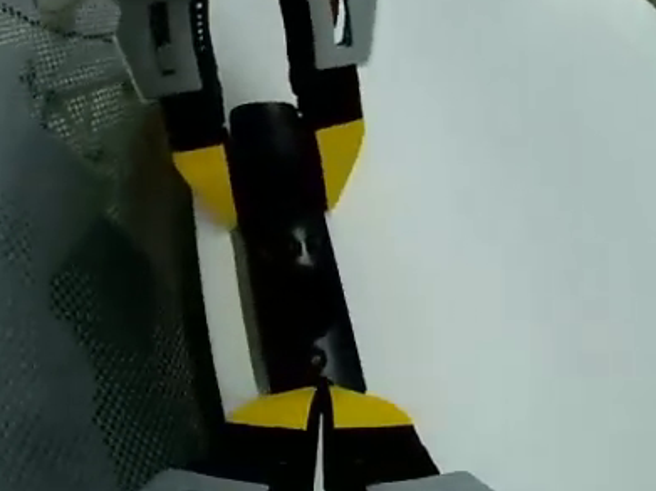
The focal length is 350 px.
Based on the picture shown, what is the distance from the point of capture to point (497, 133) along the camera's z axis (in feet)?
0.663

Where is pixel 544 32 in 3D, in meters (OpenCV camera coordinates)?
(0.227, -0.212, 0.265)

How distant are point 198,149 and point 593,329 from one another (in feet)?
0.738

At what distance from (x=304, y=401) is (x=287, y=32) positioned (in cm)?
12.7

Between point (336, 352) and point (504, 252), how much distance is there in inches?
4.14

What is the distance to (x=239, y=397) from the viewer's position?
0.136 metres

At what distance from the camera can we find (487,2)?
10.64 inches

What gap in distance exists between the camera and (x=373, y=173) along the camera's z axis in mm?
182

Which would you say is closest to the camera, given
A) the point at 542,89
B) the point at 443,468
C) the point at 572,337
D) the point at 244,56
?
the point at 443,468

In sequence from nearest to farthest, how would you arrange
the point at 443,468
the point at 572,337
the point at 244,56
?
the point at 443,468 → the point at 572,337 → the point at 244,56

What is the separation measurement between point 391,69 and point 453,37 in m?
0.080

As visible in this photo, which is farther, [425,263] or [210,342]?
[425,263]

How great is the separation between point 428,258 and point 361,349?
0.179ft

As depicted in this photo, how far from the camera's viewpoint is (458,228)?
0.574ft

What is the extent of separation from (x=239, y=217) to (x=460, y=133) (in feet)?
0.460

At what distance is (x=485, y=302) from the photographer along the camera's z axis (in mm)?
162

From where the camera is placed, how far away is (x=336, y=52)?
0.113 meters

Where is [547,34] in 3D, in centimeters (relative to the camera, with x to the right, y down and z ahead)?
(23.2, -21.2, 26.5)

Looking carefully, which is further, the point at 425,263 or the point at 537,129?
the point at 537,129

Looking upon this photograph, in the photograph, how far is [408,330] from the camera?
0.155m

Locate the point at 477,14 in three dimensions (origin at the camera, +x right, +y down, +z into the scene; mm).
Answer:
(143, -212, 257)

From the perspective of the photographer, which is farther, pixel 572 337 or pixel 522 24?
pixel 522 24

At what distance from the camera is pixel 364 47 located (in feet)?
0.375
